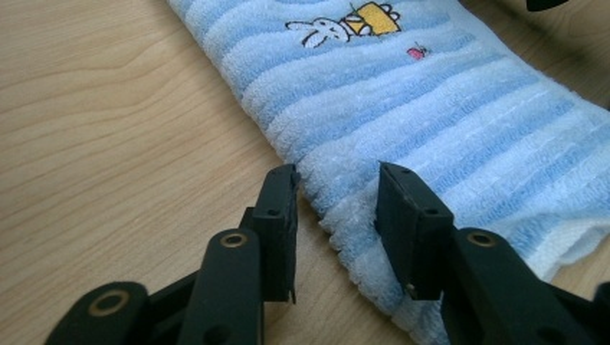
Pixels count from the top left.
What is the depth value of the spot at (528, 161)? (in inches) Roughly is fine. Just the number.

4

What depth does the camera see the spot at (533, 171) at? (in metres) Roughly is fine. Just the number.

0.11

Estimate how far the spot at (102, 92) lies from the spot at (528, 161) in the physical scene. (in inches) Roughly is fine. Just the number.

7

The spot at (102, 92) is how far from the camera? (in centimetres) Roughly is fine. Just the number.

13

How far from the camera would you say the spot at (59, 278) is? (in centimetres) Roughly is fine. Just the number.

10

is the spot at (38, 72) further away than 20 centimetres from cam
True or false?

false

